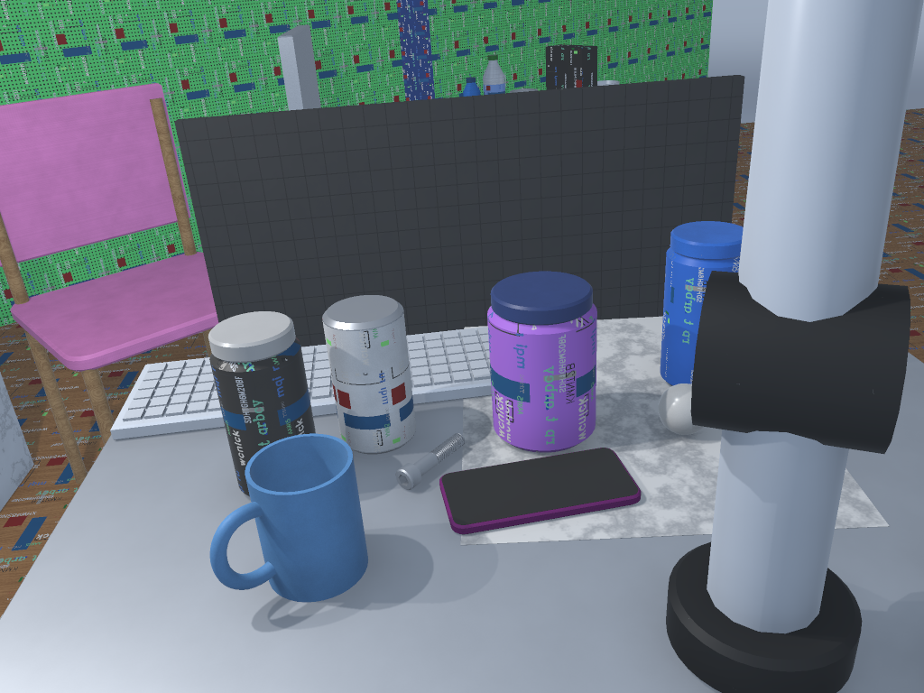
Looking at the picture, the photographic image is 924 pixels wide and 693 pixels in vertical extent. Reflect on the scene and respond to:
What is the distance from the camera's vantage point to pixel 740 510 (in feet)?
1.294

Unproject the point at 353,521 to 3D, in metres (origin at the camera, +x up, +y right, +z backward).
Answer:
(-0.113, -0.071, -0.503)

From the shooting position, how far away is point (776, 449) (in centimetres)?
36.7

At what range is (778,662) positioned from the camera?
398mm

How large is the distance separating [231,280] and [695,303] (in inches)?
28.63

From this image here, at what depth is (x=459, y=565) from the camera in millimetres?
528

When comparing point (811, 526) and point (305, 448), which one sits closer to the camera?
point (811, 526)

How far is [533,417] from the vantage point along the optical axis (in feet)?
2.040

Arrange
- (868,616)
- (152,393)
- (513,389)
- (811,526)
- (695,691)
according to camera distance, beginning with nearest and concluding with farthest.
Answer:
(811,526)
(695,691)
(868,616)
(513,389)
(152,393)

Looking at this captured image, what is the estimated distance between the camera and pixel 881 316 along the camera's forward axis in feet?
1.095

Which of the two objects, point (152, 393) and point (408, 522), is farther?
point (152, 393)

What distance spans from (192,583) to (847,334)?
434 millimetres

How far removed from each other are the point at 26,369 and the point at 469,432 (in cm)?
221.1

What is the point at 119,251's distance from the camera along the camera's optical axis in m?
2.959

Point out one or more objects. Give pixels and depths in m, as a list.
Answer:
- ball [678,410]: 0.630 m
- can [370,373]: 0.619 m

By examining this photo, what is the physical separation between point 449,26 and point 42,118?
99.51 inches

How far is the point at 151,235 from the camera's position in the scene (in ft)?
9.920

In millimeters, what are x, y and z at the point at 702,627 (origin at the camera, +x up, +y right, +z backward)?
(-153, 130, -421)
